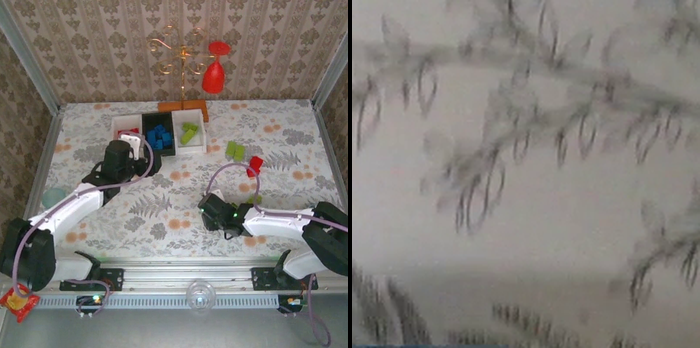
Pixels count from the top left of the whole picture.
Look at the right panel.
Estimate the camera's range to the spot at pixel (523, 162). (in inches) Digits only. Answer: 4.2
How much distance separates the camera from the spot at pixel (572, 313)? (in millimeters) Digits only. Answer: 104
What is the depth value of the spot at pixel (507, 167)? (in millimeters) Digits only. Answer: 106
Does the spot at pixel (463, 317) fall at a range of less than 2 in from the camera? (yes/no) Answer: no
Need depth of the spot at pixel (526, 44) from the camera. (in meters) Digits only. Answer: 0.109
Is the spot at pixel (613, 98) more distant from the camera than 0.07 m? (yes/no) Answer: yes
